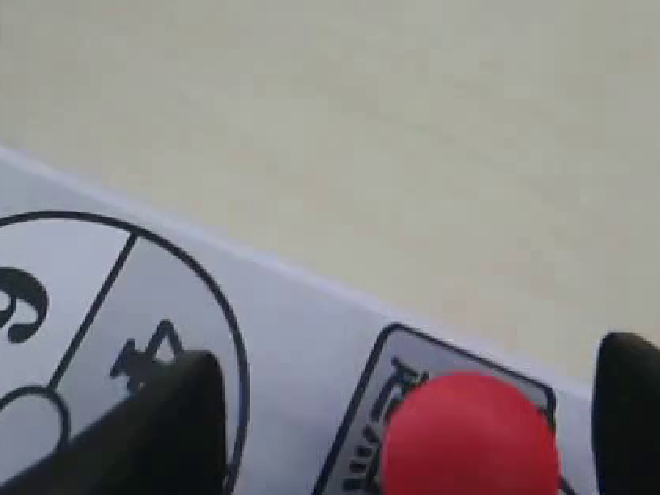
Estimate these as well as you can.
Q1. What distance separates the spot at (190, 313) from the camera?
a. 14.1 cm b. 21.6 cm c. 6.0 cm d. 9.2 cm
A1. b.

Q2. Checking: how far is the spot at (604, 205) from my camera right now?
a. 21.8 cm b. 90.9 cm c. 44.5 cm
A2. a.

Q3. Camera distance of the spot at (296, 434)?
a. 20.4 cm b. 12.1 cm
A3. a.

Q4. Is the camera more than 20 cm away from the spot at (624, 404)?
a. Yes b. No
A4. b.

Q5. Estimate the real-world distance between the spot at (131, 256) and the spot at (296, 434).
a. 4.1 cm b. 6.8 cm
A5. b.

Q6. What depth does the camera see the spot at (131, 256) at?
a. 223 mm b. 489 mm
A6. a.

